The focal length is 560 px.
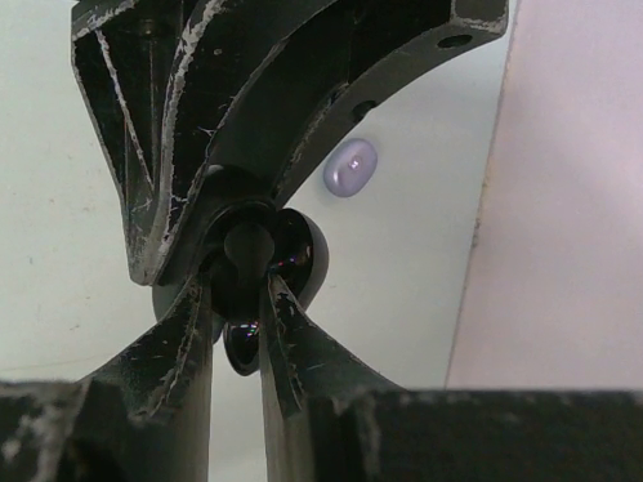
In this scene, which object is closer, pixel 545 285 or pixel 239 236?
pixel 239 236

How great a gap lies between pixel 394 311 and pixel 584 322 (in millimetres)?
214

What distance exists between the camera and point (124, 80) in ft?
0.477

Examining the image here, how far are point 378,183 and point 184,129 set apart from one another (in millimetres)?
506

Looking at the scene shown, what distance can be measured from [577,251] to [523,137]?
0.155 m

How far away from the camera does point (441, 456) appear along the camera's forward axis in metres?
0.033

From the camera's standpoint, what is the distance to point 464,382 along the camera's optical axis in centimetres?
80.8

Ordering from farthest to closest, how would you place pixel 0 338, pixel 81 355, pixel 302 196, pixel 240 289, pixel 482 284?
pixel 482 284
pixel 302 196
pixel 81 355
pixel 0 338
pixel 240 289

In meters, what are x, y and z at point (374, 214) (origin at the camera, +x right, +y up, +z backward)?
(0.056, 0.030, -0.634)

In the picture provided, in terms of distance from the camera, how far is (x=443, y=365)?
797 mm

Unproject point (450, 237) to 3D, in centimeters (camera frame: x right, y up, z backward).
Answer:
(16.0, 0.5, -73.5)

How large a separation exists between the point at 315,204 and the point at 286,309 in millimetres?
464

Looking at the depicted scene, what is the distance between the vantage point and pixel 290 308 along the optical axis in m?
0.112

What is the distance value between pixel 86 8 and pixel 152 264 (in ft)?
0.248

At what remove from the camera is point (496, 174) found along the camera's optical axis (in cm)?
76.1

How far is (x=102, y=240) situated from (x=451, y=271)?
18.66 inches

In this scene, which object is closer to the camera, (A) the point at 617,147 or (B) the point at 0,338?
(B) the point at 0,338

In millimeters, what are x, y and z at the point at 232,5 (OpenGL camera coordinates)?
(-16, 42, -96)

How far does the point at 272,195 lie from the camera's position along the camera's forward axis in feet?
0.532

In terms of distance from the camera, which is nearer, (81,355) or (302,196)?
(81,355)

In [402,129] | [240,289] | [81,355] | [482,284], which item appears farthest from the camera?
[482,284]

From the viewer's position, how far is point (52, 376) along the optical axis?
43.1 cm

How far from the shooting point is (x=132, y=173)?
0.533 ft
